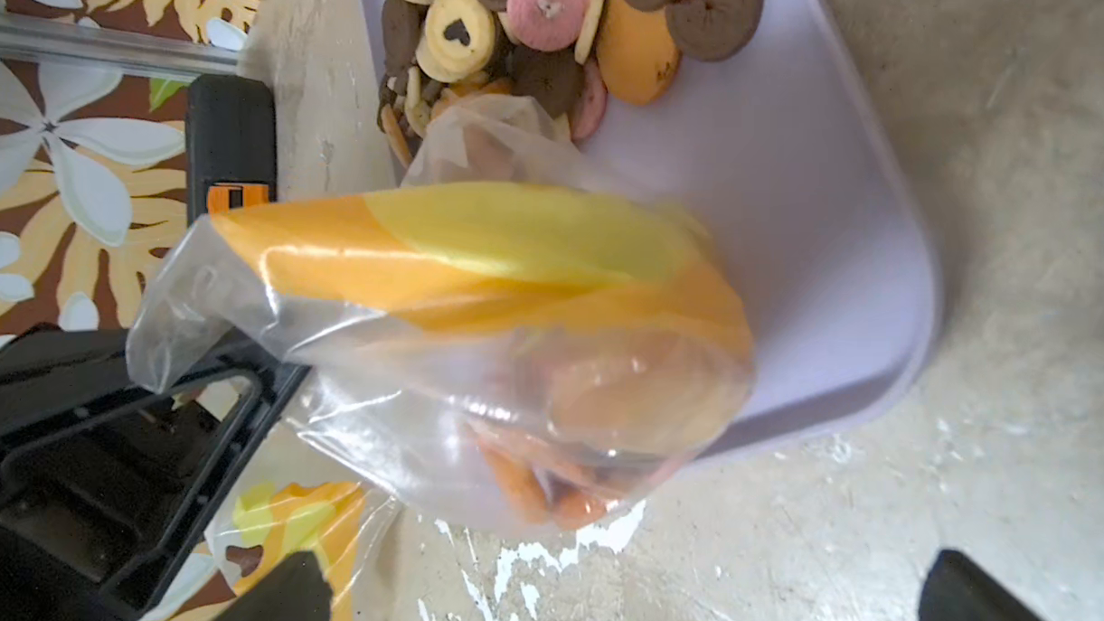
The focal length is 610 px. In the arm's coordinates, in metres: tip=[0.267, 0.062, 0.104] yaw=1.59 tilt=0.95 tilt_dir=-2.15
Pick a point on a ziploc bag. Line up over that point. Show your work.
Ziploc bag: at (508, 315)
Where the gripper would land: (904, 455)
Offset right in the picture ≈ -0.047 m
Offset up in the picture ≈ 0.035 m
Picture right, in the arm's axes = (cos(yaw), sin(yaw)) = (cos(1.59), sin(1.59)) = (-0.019, 1.000)
Picture up, in the arm's axes = (-sin(yaw), cos(yaw)) = (-1.000, -0.019)
Move = offset right × picture right + offset up × picture up = -0.047 × (-0.019, 1.000) + 0.035 × (-1.000, -0.019) = (-0.034, -0.048) m
Goal = tip + move = (0.267, 0.062) + (-0.034, -0.048) = (0.233, 0.014) m
Length of the move = √((-0.034)² + (-0.048)²) = 0.059 m
Lined up before the move (within 0.02 m)? 0.059 ≥ 0.02, so no
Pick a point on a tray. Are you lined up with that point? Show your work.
Tray: at (761, 142)
Where the gripper would land: (904, 455)
Offset right in the picture ≈ -0.040 m
Offset up in the picture ≈ 0.080 m
Picture right, in the arm's axes = (cos(yaw), sin(yaw)) = (cos(1.59), sin(1.59)) = (-0.019, 1.000)
Picture up, in the arm's axes = (-sin(yaw), cos(yaw)) = (-1.000, -0.019)
Move = offset right × picture right + offset up × picture up = -0.040 × (-0.019, 1.000) + 0.080 × (-1.000, -0.019) = (-0.079, -0.042) m
Goal = tip + move = (0.267, 0.062) + (-0.079, -0.042) = (0.188, 0.020) m
Length of the move = √((-0.079)² + (-0.042)²) = 0.089 m
Lined up (within 0.02 m)? 0.089 ≥ 0.02, so no
